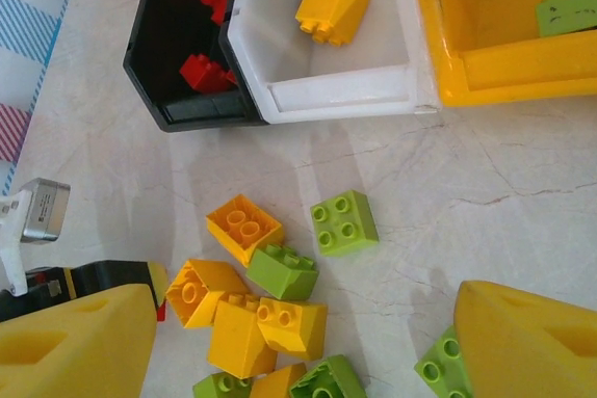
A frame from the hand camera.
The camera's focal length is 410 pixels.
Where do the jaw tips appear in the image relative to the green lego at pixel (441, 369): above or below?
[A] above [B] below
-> [A] above
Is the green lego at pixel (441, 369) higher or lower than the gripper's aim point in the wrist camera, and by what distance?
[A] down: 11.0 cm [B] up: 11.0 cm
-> [A] down: 11.0 cm
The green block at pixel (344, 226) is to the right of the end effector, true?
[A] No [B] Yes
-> [B] Yes
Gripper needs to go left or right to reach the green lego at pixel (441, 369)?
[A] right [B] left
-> [A] right
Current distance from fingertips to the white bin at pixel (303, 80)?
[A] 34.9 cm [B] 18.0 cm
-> [B] 18.0 cm
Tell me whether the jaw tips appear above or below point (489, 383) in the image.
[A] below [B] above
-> [B] above
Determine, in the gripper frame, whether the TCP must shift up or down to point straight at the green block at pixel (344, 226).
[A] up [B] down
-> [B] down
